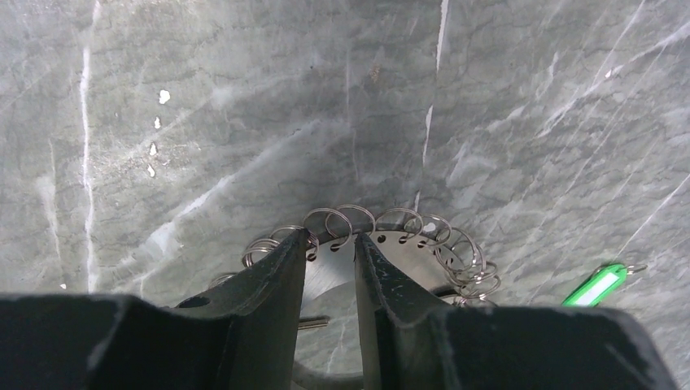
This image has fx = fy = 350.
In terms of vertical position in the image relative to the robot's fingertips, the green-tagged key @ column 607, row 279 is further down.
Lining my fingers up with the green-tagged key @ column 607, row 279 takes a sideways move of 18 cm to the right.
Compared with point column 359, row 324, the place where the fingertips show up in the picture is higher.
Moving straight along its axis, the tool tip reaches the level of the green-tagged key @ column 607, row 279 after 2 cm.
